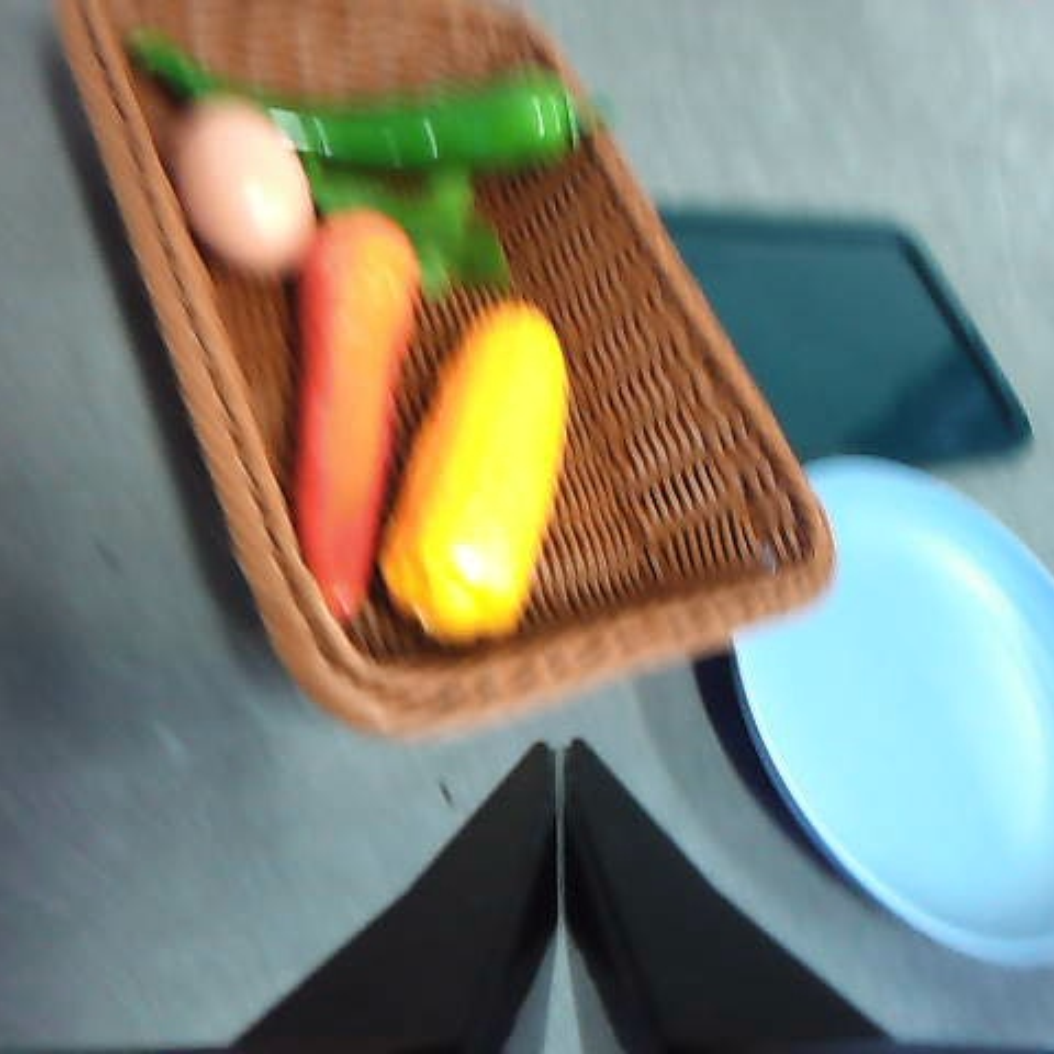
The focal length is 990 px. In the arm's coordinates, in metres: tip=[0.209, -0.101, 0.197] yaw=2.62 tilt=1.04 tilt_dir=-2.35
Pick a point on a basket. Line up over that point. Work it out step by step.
Basket: pixel (710, 495)
Spot straight below the gripper: (285, 1030)
Gap right in the image ~ 0.118 m
Gap up in the image ~ 0.178 m
Image right, in the arm's axes = (cos(yaw), sin(yaw)) = (cos(2.62), sin(2.62)) = (-0.867, 0.498)
Image up, in the arm's axes = (-sin(yaw), cos(yaw)) = (-0.498, -0.867)
Move = gap right * image right + gap up * image up = 0.118 * (-0.867, 0.498) + 0.178 * (-0.498, -0.867) = (-0.191, -0.096) m
Goal = tip + move = (0.209, -0.101) + (-0.191, -0.096) = (0.018, -0.197) m
Distance to move = sqrt((-0.191)**2 + (-0.096)**2) = 0.214 m
Lined up before moving (within 0.02 m)? 0.214 >= 0.02, so no
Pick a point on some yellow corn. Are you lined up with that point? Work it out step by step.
Yellow corn: pixel (475, 471)
Spot straight below the gripper: (285, 1030)
Gap right in the image ~ 0.022 m
Gap up in the image ~ 0.145 m
Image right, in the arm's axes = (cos(yaw), sin(yaw)) = (cos(2.62), sin(2.62)) = (-0.867, 0.498)
Image up, in the arm's axes = (-sin(yaw), cos(yaw)) = (-0.498, -0.867)
Move = gap right * image right + gap up * image up = 0.022 * (-0.867, 0.498) + 0.145 * (-0.498, -0.867) = (-0.091, -0.115) m
Goal = tip + move = (0.209, -0.101) + (-0.091, -0.115) = (0.118, -0.216) m
Distance to move = sqrt((-0.091)**2 + (-0.115)**2) = 0.147 m
Lined up (within 0.02 m)? 0.147 >= 0.02, so no
